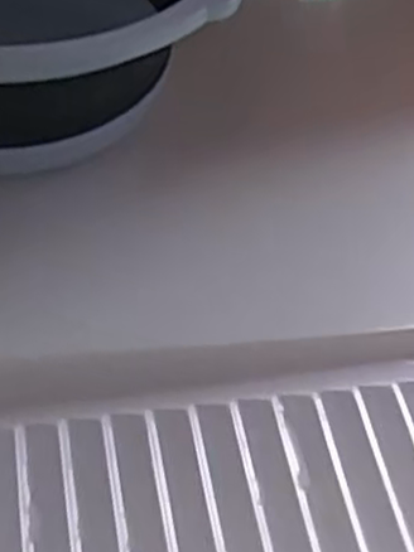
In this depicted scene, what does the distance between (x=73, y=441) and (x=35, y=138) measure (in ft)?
0.546

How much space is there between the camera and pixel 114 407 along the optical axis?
0.468 meters

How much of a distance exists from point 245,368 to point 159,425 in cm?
5.8

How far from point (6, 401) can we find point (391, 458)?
0.628 feet

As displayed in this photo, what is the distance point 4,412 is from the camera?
45.5 centimetres

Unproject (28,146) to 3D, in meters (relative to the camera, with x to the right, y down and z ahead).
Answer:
(-0.098, -0.071, 0.505)

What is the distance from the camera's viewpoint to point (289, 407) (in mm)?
475

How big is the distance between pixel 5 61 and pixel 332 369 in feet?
0.751

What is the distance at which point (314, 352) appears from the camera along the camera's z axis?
0.493 meters

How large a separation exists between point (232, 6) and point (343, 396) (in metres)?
0.209

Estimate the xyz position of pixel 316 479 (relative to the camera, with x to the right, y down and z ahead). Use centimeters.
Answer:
(5.2, 9.7, 44.7)

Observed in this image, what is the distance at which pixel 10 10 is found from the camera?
629 mm

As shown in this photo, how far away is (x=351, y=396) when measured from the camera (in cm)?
48.1

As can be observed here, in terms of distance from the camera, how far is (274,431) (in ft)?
1.517

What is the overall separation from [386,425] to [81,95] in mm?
228

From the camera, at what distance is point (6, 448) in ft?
1.457

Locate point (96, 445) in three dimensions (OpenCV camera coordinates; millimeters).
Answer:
(-53, 82, 448)

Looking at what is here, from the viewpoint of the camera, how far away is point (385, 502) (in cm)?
44.5
